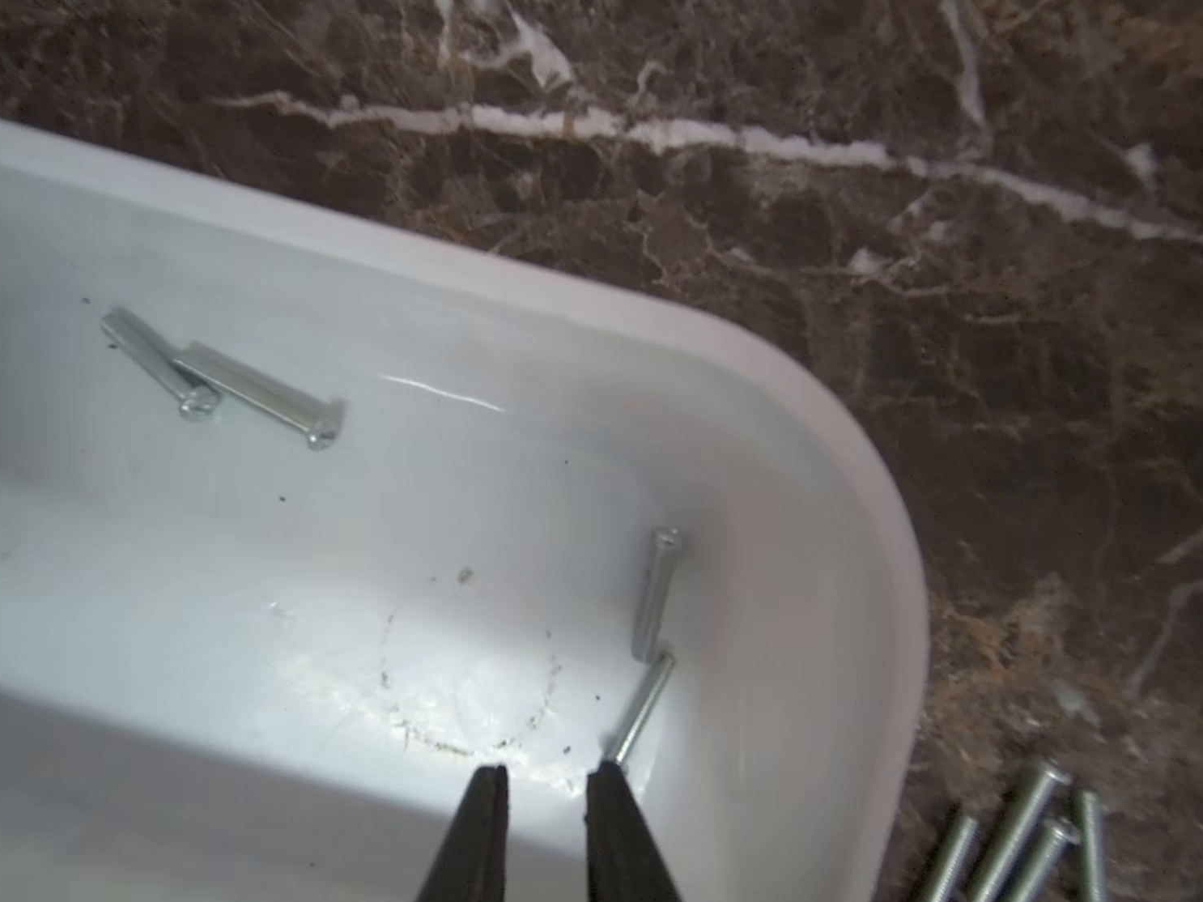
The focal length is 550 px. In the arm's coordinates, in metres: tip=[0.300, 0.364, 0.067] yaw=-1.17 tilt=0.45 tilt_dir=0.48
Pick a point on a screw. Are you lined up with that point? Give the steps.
Screw: at (1088, 804)
Spot straight below the gripper: (548, 694)
Error right in the picture ≈ 0.144 m
Error up in the picture ≈ -0.029 m
Picture right, in the arm's axes = (cos(yaw), sin(yaw)) = (cos(-1.17), sin(-1.17)) = (0.390, -0.921)
Picture up, in the arm's axes = (-sin(yaw), cos(yaw)) = (0.921, 0.390)
Move = error right × picture right + error up × picture up = 0.144 × (0.390, -0.921) + (-0.029) × (0.921, 0.390) = (0.029, -0.144) m
Goal = tip + move = (0.300, 0.364) + (0.029, -0.144) = (0.329, 0.220) m
Length of the move = √(0.029² + (-0.144)²) = 0.147 m
Lined up (within 0.02 m)? 0.147 ≥ 0.02, so no
